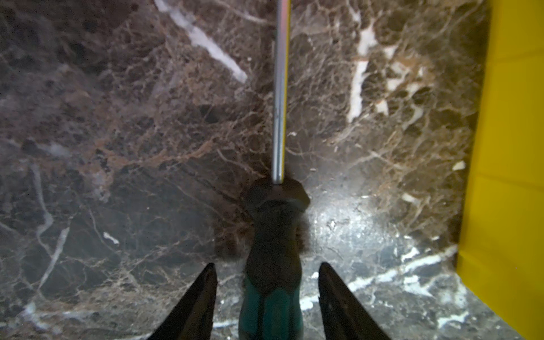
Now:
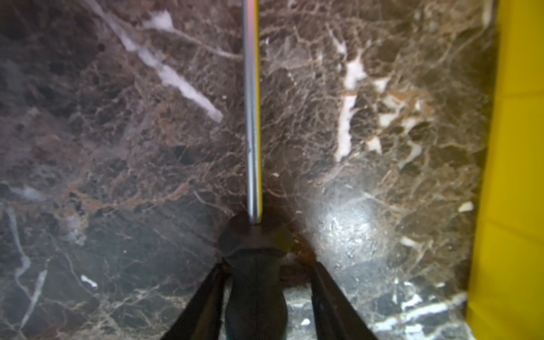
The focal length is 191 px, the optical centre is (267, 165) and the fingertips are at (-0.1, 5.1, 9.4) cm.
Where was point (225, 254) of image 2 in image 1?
[251, 207]
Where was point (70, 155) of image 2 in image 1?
[98, 112]
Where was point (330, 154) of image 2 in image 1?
[343, 115]
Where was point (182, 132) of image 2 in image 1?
[208, 92]
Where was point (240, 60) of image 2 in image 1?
[265, 24]
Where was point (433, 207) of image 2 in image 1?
[431, 166]
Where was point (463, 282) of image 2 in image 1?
[454, 235]
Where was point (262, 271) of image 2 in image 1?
[284, 222]
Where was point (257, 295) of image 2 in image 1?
[279, 245]
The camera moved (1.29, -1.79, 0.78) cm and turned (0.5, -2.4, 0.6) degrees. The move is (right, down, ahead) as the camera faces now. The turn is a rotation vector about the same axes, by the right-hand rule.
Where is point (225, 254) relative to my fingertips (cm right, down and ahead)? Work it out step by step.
In image 1: (251, 207)
Lens distortion: small
Without the rotation = (251, 207) rotated by (-0.5, 2.4, -0.6) degrees = (259, 209)
Shift in y = 209 - 254 = -45 px
Pixels from centre = 209 - 165 = 44 px
Depth = (focal length * move down - pixels from centre * move ahead) / shift = (191 * (-1.79) - 44 * 0.78) / (-45) = (-341.89 - 34.32) / (-45) = -376.21 / (-45) = 8.4 cm
Right of the camera: about -1.8 cm
Down from the camera: about 3.6 cm
Offset = (right, down, depth) - fingertips = (-1.8, 3.6, 8.4) - (-0.1, 5.1, 9.4) = (-1.7, -1.5, -1.0) cm
Would closing now pinch that exact spot? maybe
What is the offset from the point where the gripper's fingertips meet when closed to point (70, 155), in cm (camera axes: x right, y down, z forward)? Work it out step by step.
In image 1: (98, 112)
Lens distortion: small
Without the rotation = (98, 112) rotated by (-0.5, 2.4, -0.6) degrees = (112, 117)
Shift in x = 112 - 70 = 42 px
Pixels from centre = 112 - 267 = -155 px
Depth = (focal length * move right - pixels from centre * move ahead) / shift = (191 * 1.29 - (-155) * 0.78) / 42 = (246.39 - (-120.9)) / 42 = 367.29 / 42 = 8.7 cm
Right of the camera = (x - centre x) * depth / focal length = (70 - 267) * 8.7 / 191 = -9.0 cm
Down from the camera = (y - centre y) * depth / focal length = (155 - 165) * 8.7 / 191 = -0.5 cm
Offset = (right, down, depth) - fingertips = (-9.0, -0.5, 8.7) - (-0.1, 5.1, 9.4) = (-8.9, -5.6, -0.7) cm
Would closing now pinch that exact spot? no
